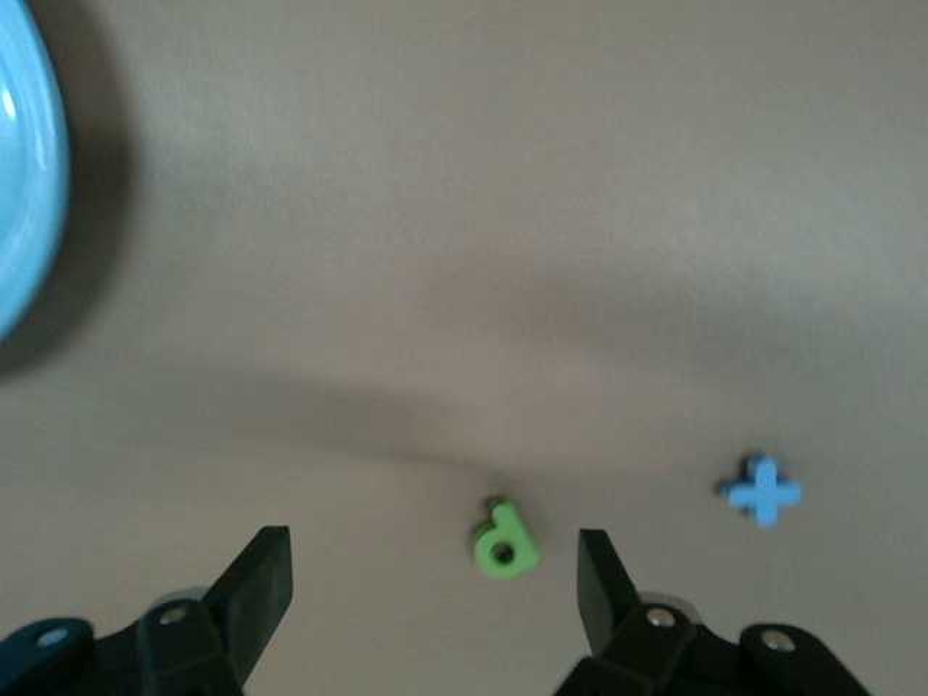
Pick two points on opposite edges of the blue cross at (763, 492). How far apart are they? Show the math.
True size ≈ 2.2 cm
Opposite edges: (740, 469), (780, 509)
Size in the image = √((780 - 740)² + (509 - 469)²) = 57 px
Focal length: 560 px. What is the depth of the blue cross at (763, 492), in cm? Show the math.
Depth = focal length · true size / size in the image = 560 · 2.2 / 57 = 21.6 cm
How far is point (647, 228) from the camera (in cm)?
21.4
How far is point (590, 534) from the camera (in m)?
0.145
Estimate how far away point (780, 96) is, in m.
0.203
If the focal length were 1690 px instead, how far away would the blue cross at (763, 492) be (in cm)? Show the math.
Depth = focal length · true size / size in the image = 1690 · 2.2 / 57 = 65.2 cm
